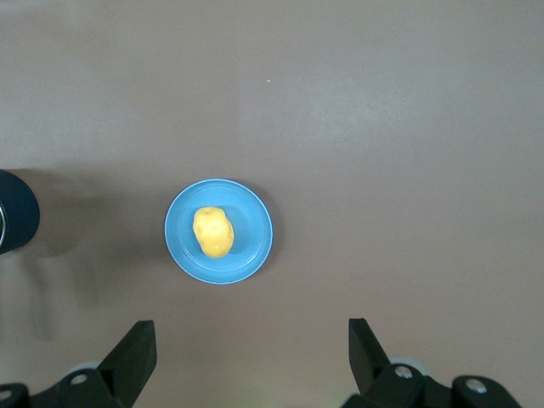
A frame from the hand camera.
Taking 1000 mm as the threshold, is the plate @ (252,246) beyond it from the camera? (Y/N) N
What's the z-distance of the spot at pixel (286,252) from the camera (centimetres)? about 62 cm
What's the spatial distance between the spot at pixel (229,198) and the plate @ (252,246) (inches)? about 4 in
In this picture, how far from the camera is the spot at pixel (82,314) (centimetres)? about 66 cm
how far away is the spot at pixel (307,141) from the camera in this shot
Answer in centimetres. about 58 cm
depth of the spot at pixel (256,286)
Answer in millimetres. about 634 mm
